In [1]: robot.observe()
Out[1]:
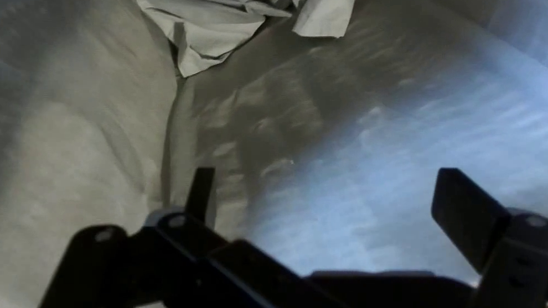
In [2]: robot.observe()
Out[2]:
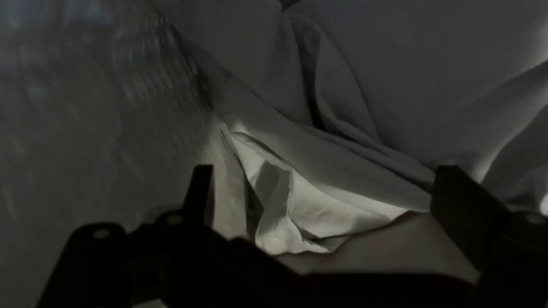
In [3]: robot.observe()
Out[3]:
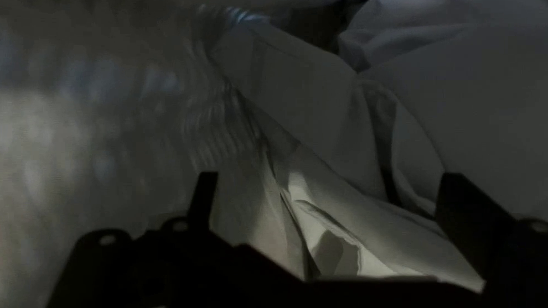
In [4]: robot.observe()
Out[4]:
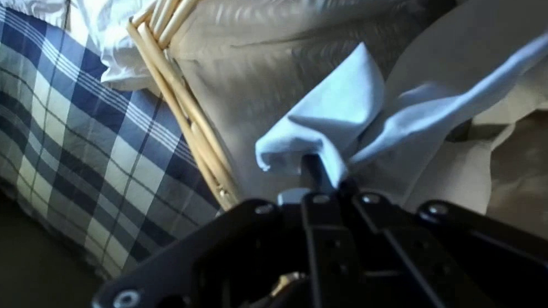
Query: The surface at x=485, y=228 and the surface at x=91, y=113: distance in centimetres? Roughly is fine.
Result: 105 centimetres.
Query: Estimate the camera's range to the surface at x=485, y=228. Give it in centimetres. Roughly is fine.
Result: 12 centimetres.
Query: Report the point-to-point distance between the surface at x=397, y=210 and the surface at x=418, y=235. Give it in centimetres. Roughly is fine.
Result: 2 centimetres.
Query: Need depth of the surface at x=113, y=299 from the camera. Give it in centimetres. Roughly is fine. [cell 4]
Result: 8 centimetres.
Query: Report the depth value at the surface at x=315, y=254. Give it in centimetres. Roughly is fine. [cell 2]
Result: 31 centimetres.
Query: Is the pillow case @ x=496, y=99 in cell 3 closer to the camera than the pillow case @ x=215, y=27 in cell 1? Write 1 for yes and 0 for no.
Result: 1
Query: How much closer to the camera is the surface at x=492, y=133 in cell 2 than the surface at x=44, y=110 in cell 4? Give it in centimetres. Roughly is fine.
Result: 85 centimetres.
